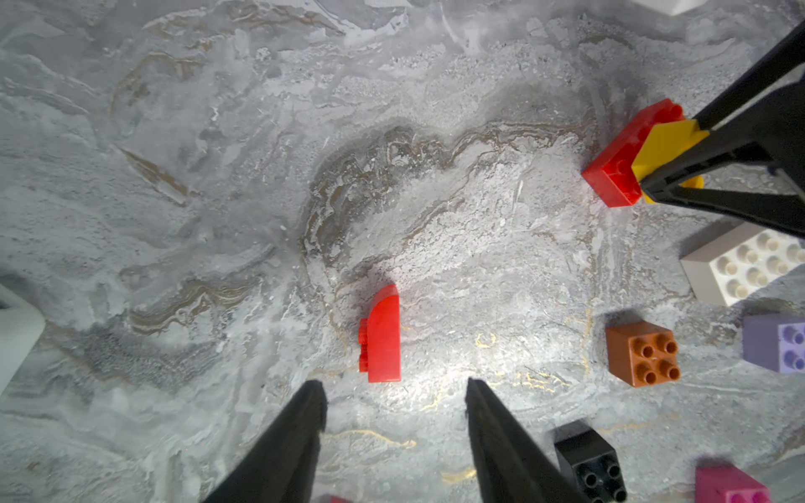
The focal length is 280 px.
L/R offset from the jaws to the orange brick: Right: 158 millimeters
forward distance from the fingertips along the gripper's axis to the orange brick: 70 millimeters
